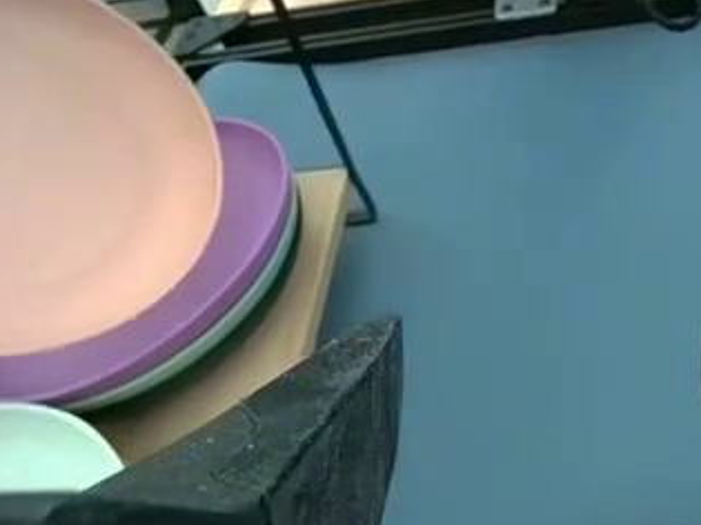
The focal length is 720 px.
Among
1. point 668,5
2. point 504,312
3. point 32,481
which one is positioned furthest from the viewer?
point 668,5

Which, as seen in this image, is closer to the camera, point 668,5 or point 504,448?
point 504,448

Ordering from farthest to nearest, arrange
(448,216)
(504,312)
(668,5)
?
(668,5) > (448,216) > (504,312)

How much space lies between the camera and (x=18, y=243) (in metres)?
0.355

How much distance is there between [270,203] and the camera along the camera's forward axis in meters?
0.380

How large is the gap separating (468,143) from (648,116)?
12.6cm

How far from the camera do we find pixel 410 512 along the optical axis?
0.340 metres

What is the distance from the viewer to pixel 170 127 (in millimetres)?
384

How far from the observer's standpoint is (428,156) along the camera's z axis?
1.643 feet

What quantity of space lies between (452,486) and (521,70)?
329 millimetres

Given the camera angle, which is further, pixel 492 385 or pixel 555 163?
pixel 555 163

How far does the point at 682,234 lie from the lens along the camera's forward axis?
0.385 m

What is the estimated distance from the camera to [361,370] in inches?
3.36

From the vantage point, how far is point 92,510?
4.1 centimetres

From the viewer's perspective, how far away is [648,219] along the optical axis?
0.401 m

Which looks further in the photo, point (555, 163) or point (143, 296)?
point (555, 163)

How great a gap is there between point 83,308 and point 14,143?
0.085m

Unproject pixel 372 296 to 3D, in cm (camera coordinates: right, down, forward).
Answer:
(1.5, 2.0, 43.4)

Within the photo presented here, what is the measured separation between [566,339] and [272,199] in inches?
6.65

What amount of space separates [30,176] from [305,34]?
33.8 cm

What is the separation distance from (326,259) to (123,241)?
10.0 centimetres

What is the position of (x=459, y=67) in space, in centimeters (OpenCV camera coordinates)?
(8.7, -15.5, 56.2)

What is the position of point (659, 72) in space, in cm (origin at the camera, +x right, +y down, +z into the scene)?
(22.2, -13.8, 48.3)
